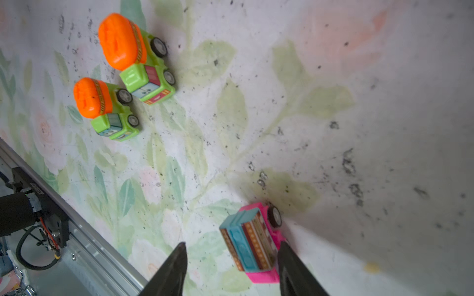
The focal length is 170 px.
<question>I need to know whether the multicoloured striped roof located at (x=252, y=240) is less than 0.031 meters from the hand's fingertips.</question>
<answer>yes</answer>
